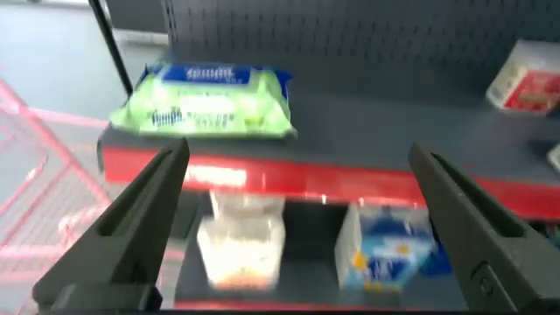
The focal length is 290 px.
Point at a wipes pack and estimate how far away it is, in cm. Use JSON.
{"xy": [206, 101], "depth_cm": 31.4}
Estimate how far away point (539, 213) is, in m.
0.336
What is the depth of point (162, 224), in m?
0.097
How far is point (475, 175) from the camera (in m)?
0.331
